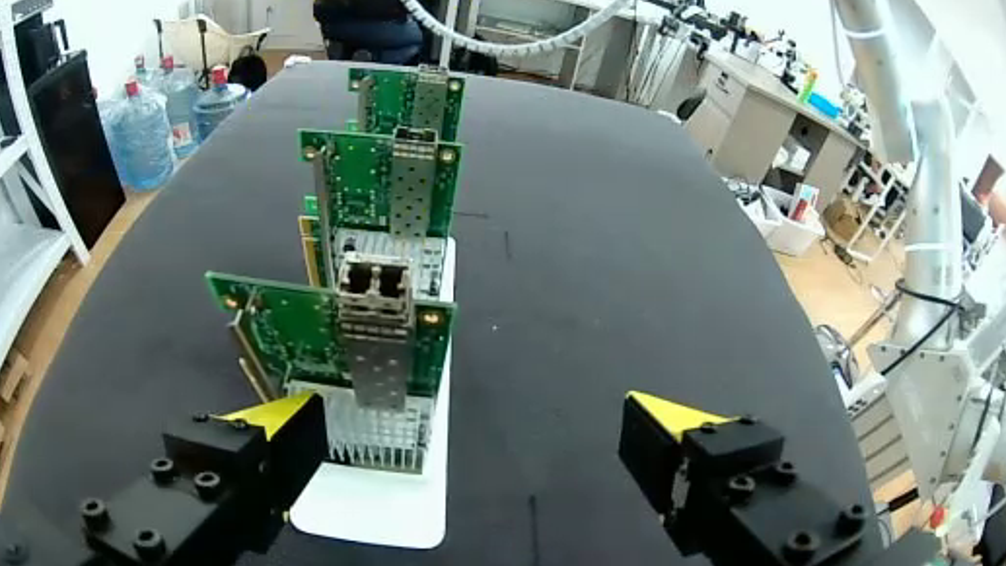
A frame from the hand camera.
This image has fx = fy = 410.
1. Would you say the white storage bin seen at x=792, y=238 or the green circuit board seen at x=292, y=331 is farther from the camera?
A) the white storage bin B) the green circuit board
A)
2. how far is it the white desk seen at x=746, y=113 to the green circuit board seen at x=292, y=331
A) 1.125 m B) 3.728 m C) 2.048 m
C)
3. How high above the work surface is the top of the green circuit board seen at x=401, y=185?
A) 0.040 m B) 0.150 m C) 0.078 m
B)
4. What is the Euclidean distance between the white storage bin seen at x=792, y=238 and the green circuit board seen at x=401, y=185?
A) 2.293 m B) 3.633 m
A)
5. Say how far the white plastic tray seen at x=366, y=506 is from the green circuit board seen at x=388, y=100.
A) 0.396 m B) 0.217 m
B)
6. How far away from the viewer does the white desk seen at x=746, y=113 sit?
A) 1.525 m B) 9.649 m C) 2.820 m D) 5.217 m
A)
